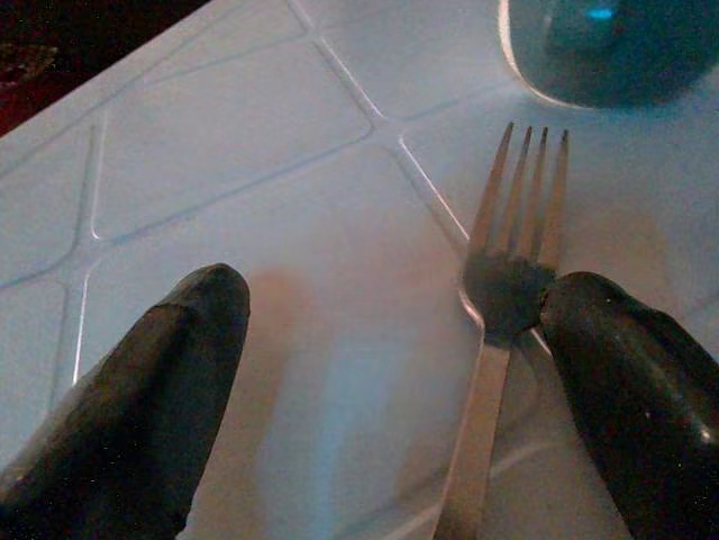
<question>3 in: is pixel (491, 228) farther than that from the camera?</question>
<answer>Yes</answer>
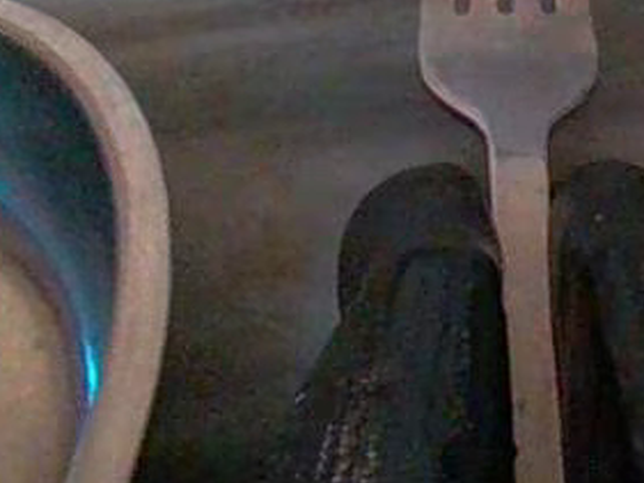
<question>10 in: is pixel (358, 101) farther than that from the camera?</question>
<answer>No</answer>
